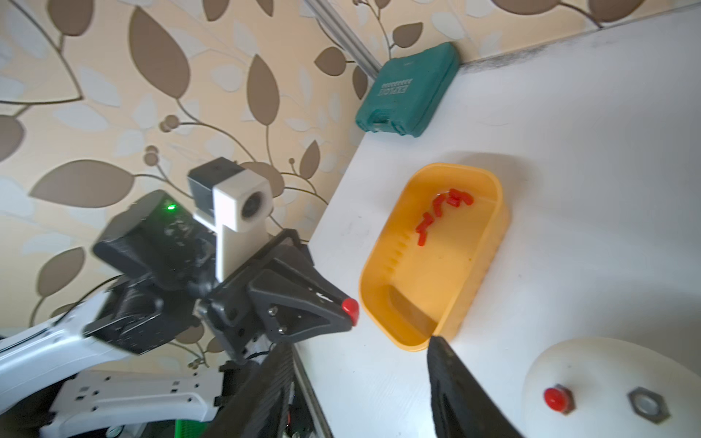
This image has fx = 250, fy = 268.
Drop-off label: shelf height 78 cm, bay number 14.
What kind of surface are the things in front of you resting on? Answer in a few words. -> A white tabletop
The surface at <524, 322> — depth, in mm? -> ~280mm
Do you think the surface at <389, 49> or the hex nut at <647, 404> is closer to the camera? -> the hex nut at <647, 404>
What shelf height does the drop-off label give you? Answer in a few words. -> 78 cm
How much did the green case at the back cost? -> I can't tell its price from a photo.
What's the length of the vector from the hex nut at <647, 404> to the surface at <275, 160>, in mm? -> ~714mm
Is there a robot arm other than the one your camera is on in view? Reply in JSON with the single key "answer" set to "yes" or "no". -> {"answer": "yes"}
